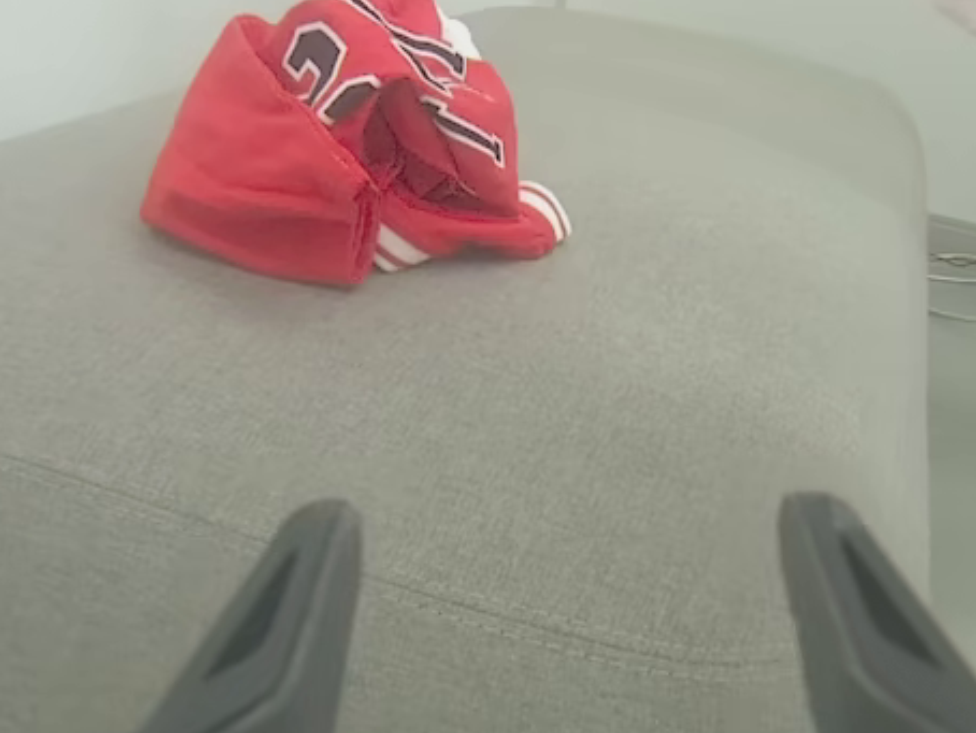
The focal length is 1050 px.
I'm curious, is the garment at (334, 175) narrower than 4 cm? Reply YES or NO.
Answer: NO.
Which way should someone move the garment at (334, 175) so it appears centred left-to-right in the photo, with the camera unchanged?
Answer: Right.
